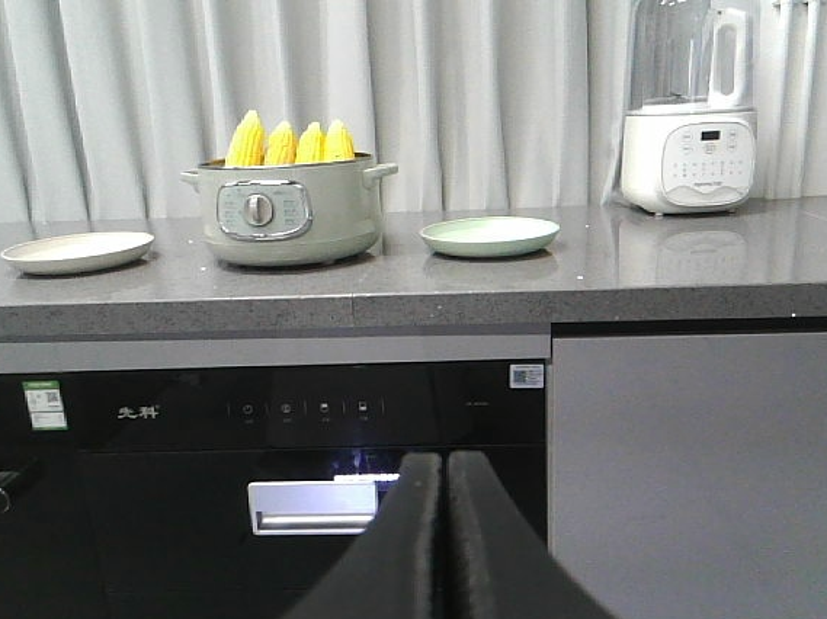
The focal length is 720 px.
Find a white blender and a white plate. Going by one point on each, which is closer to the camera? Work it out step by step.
White blender: pixel (689, 122), depth ≈ 114.9 cm
White plate: pixel (444, 239), depth ≈ 104.3 cm
Comparison: 104.3 < 114.9
Answer: white plate
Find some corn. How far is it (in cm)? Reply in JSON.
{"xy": [282, 141], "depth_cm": 105.9}
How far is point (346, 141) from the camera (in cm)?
104.9
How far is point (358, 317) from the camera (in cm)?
82.5
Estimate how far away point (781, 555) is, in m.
0.907
